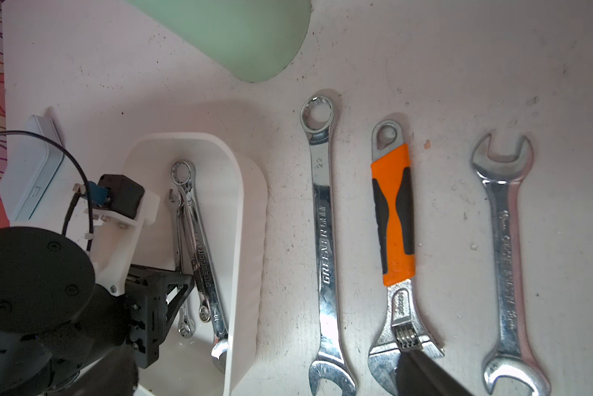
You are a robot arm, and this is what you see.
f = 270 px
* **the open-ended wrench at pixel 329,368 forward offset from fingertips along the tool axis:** 10.0 cm.
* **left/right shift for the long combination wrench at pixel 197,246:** Left: 9.4 cm.
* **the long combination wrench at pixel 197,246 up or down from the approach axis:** Down.
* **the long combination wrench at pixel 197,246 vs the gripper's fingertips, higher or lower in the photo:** Higher.
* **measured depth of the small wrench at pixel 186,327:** 33.9 cm.
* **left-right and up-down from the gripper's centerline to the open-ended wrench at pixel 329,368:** Right: 4.9 cm; down: 14.3 cm.
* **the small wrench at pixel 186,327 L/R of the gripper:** Left.
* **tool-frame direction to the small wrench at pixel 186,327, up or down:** Down.
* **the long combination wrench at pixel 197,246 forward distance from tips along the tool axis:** 20.8 cm.
